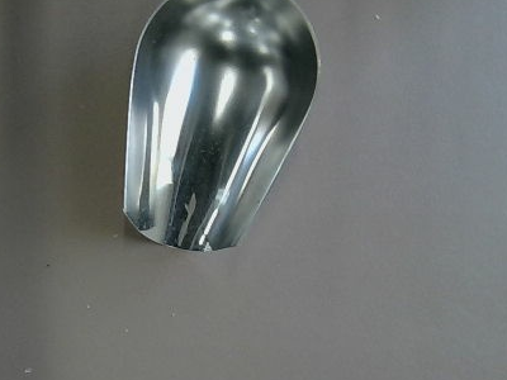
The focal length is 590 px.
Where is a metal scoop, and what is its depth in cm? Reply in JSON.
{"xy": [216, 108], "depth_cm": 31.9}
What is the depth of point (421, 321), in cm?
35.7
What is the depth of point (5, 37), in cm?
33.5
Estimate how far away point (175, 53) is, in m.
0.31
